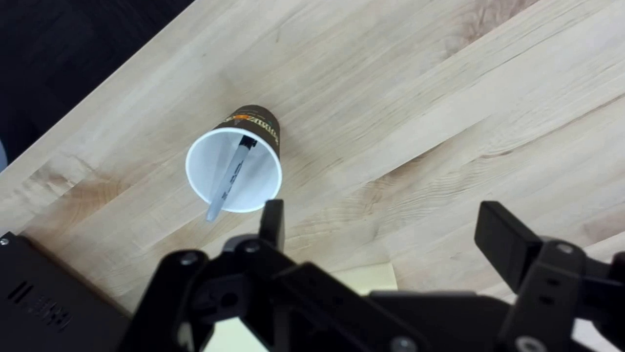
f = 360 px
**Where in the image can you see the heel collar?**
I can't tell, because I don't see any heel collar.

**Identify the one closer to the camera: the spot at pixel (103, 290) or the black pen.**
The black pen

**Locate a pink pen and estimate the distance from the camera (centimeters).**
I don't see a pink pen.

